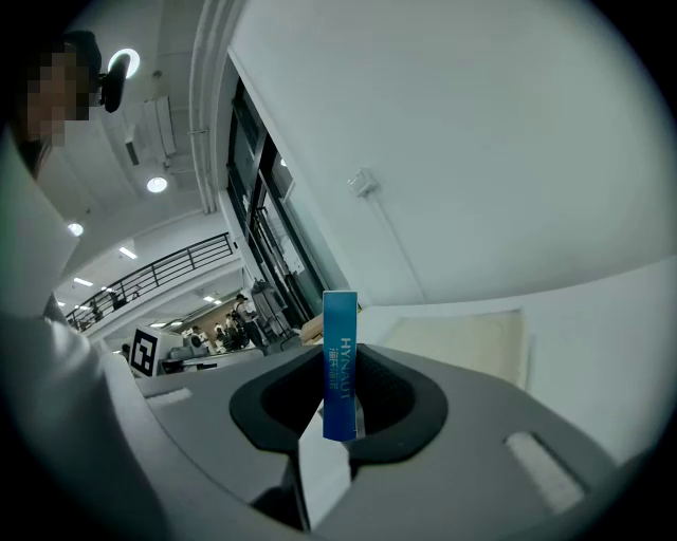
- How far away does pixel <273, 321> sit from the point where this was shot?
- around 3.164 metres
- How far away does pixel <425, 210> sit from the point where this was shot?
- around 0.451 metres
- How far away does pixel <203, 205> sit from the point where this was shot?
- around 4.236 metres
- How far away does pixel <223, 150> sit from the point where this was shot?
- around 2.814 metres
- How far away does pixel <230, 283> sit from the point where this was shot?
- around 4.694 metres
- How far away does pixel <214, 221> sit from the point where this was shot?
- around 4.512 metres
